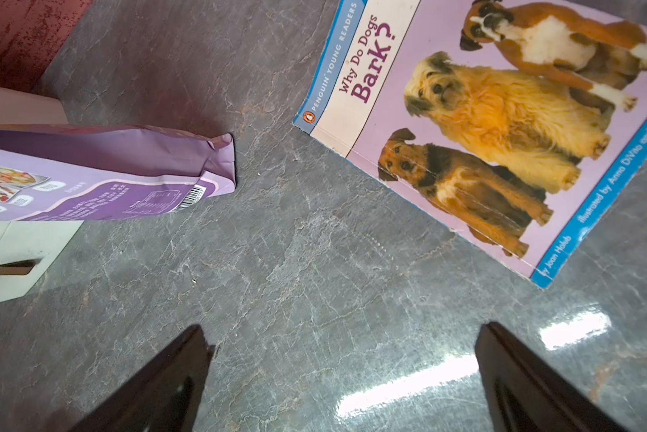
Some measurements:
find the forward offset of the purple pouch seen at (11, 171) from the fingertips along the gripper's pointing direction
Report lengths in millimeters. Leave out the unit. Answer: 88
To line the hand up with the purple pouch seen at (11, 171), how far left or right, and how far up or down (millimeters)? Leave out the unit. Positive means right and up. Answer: (-195, +16)
